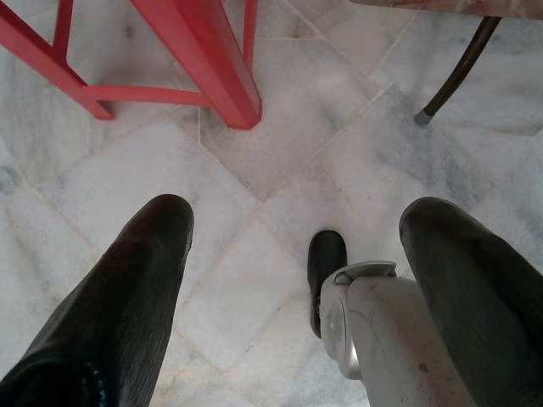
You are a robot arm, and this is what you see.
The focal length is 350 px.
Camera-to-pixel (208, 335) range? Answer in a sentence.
In camera coordinates, pixel (208, 335) has a depth of 638mm.
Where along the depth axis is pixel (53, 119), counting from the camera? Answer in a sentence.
Along the camera's viewing axis, pixel (53, 119) is 679mm out.
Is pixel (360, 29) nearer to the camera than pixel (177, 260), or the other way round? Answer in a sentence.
Comparing pixel (177, 260) and pixel (360, 29), the smaller distance from the camera belongs to pixel (177, 260).
